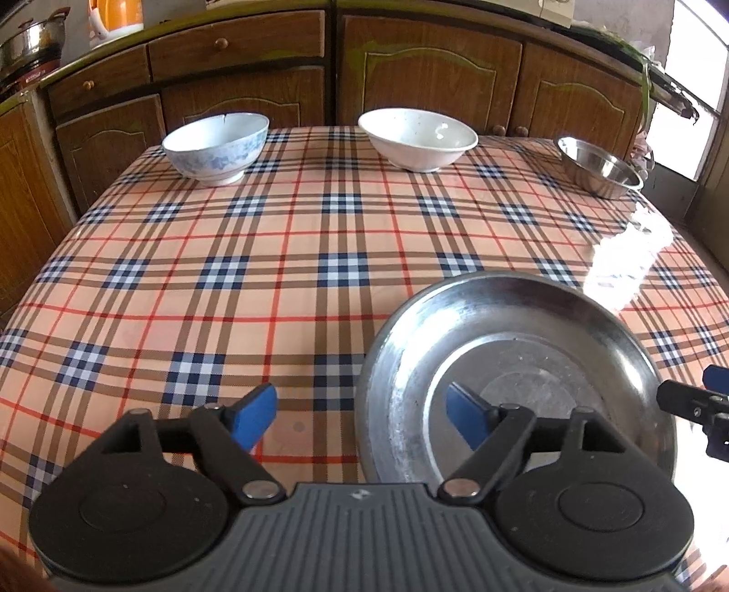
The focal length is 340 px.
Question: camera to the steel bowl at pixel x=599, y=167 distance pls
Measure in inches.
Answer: About 18.0in.

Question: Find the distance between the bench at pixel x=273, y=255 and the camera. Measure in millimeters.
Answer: 286mm.

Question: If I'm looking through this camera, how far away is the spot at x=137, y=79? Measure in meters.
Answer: Close to 0.487m.

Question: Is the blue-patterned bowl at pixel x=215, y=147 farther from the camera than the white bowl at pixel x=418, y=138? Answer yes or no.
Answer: no

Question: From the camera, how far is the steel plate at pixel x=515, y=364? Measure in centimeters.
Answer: 20.2cm from the camera.

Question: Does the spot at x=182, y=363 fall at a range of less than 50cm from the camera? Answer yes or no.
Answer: yes

